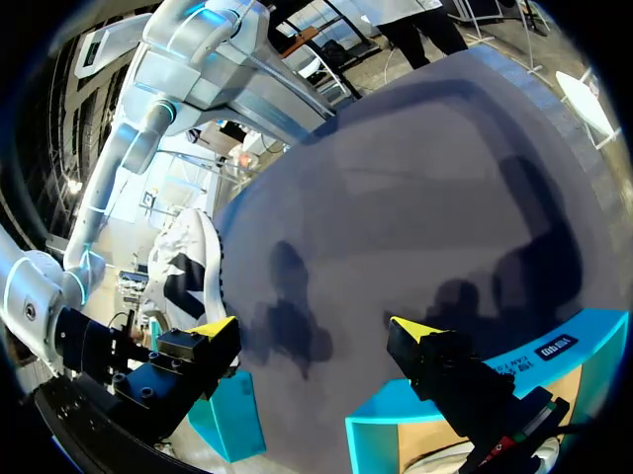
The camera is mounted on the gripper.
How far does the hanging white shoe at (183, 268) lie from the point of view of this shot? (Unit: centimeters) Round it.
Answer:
25 cm
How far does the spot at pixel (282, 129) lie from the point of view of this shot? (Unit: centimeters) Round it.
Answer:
84 cm
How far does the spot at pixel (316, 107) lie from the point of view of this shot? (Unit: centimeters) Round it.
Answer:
83 cm
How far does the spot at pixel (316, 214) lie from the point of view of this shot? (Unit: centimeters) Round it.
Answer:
47 cm
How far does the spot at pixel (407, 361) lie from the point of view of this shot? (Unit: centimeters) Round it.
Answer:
8 cm
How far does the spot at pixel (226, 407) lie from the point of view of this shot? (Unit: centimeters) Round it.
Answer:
40 cm
